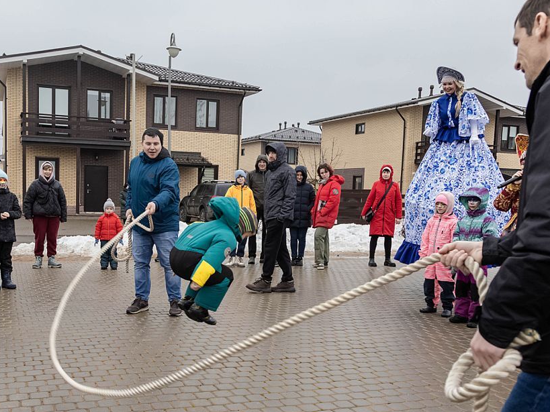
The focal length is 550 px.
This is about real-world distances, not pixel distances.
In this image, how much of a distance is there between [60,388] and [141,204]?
2.79 metres

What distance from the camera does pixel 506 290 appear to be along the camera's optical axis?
1.64 metres

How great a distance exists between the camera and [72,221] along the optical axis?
22234 millimetres

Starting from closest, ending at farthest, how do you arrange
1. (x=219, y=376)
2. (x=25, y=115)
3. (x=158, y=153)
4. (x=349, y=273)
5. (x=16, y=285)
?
(x=219, y=376)
(x=158, y=153)
(x=16, y=285)
(x=349, y=273)
(x=25, y=115)

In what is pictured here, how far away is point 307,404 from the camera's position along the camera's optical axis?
4.13 metres

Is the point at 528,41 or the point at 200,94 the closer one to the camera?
the point at 528,41

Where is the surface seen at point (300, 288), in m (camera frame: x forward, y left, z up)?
(8.91, -0.41, -1.35)

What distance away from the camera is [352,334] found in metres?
6.22

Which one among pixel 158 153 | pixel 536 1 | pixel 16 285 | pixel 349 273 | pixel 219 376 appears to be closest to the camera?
pixel 536 1

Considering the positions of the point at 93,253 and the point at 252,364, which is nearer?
the point at 252,364

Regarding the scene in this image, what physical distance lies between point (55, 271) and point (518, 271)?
9.57 m

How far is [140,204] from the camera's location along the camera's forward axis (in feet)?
21.8

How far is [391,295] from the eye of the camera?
8.57 metres

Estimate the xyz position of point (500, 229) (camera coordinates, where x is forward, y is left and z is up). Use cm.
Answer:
(776, -318, -33)

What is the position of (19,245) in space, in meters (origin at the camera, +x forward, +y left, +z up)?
(12.67, 5.92, -0.93)

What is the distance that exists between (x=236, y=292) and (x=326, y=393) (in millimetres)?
4115

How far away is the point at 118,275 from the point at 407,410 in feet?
22.2

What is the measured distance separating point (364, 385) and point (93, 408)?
7.10 ft

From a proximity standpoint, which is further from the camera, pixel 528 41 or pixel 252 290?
pixel 252 290

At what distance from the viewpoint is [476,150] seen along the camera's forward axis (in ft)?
26.1

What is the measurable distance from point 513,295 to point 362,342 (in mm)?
4468

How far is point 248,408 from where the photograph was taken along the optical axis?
4005mm

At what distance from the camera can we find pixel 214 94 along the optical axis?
29.8 metres
